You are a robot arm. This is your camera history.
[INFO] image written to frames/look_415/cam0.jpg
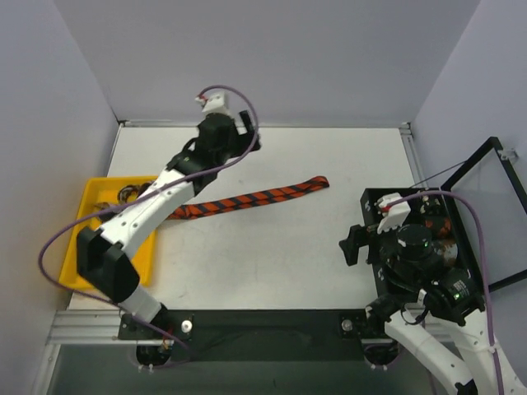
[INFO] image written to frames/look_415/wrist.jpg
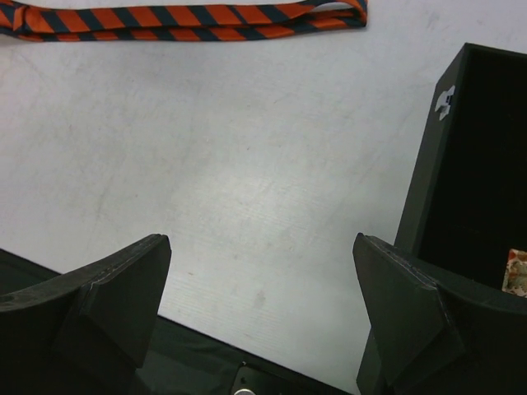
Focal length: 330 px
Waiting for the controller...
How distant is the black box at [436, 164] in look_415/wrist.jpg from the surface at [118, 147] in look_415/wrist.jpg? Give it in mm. Just about 373 mm.
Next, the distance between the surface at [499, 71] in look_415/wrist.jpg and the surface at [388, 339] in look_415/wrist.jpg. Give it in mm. ~316 mm
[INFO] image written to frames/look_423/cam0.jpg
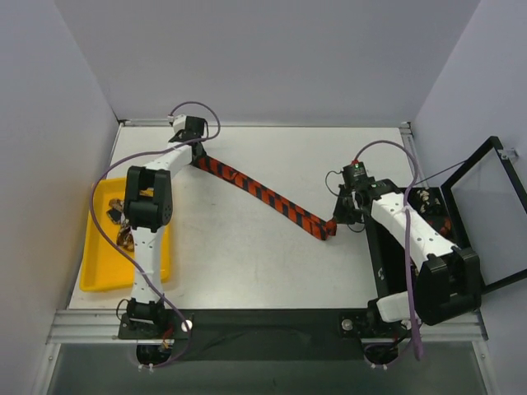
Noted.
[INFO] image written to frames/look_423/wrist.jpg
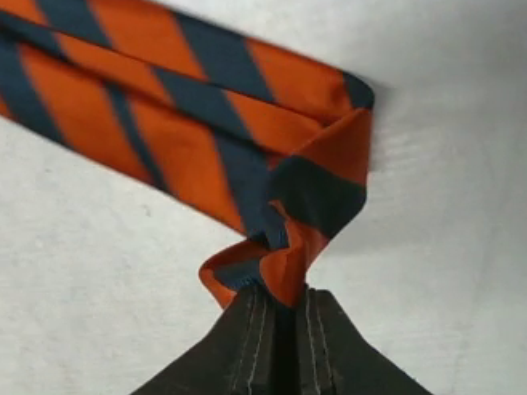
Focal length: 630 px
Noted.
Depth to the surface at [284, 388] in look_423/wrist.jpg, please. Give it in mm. Somewhere near 122 mm.
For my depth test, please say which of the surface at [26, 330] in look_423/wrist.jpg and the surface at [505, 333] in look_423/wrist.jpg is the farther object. The surface at [26, 330] in look_423/wrist.jpg, by depth.
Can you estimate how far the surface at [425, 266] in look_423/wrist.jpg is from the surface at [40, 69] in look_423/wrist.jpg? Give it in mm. About 157 mm, straight-line.
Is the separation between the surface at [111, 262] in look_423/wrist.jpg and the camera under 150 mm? no
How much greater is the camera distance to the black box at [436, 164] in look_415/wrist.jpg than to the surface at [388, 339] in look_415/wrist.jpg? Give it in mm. Approximately 181 mm.
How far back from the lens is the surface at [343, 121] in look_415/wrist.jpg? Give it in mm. Close to 388 mm.
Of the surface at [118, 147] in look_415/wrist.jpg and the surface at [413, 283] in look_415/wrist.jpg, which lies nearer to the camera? Looks like the surface at [413, 283] in look_415/wrist.jpg.
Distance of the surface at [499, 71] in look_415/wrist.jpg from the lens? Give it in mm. Depth: 305 mm.
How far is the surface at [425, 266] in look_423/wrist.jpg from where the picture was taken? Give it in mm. It's roughly 235 mm from the lens.
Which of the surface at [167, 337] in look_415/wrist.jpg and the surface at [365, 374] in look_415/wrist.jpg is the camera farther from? the surface at [167, 337] in look_415/wrist.jpg
